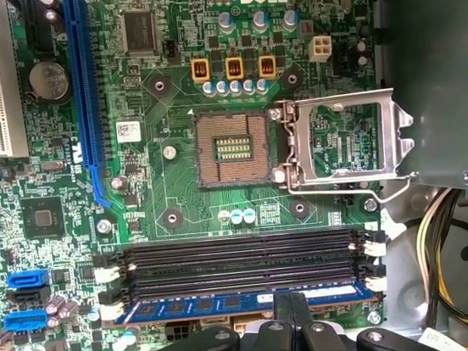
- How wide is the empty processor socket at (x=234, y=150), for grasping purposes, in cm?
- Roughly 4.0 cm
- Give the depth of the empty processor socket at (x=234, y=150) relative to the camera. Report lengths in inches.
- Roughly 7.6 in
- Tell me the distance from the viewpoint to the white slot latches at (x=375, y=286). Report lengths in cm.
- Roughly 19.1 cm
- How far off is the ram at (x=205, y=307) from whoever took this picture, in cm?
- Roughly 17.8 cm
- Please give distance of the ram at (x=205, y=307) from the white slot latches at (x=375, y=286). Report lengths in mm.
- Roughly 96 mm
